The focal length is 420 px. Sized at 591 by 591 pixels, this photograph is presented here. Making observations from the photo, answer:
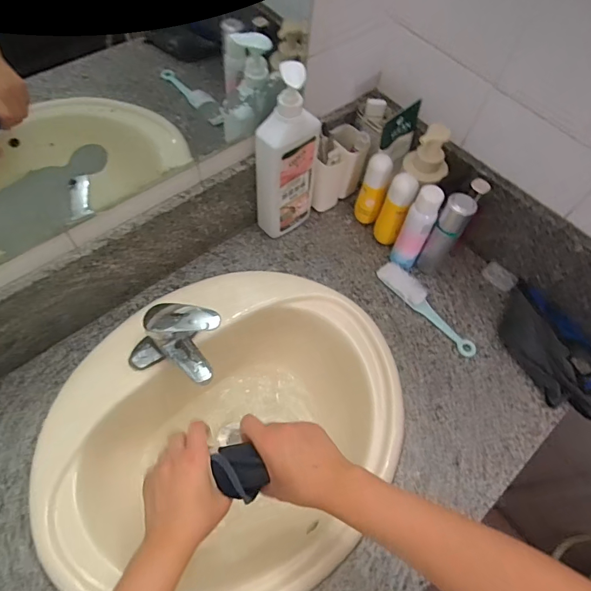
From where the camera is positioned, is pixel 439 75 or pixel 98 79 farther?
pixel 98 79

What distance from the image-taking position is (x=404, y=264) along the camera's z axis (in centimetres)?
75.1

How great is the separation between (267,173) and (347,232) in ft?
0.72

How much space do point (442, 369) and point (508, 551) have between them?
0.36 m

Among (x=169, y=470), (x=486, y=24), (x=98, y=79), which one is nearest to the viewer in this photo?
(x=169, y=470)

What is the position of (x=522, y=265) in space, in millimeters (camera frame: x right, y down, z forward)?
(392, -52, 729)

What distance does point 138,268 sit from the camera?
0.67 metres

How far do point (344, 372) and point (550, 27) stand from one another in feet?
1.86

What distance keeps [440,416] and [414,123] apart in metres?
0.49

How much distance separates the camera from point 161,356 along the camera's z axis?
62.5cm

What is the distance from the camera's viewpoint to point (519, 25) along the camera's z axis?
1.828 ft

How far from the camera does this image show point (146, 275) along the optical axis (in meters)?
0.69

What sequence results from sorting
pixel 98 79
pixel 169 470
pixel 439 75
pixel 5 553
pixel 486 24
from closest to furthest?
1. pixel 169 470
2. pixel 5 553
3. pixel 486 24
4. pixel 439 75
5. pixel 98 79

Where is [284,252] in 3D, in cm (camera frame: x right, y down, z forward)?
(-2.0, -7.9, 77.2)

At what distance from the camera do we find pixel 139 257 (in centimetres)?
64.9

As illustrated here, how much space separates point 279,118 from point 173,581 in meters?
0.55

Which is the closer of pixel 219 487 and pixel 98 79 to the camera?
pixel 219 487

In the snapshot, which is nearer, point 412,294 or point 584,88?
point 584,88

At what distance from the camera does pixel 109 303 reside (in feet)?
2.22

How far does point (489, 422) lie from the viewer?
2.074 ft

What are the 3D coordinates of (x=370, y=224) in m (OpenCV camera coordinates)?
(0.142, -0.135, 0.802)

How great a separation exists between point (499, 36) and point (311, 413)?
639 mm

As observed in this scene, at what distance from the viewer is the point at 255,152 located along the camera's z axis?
0.66 meters
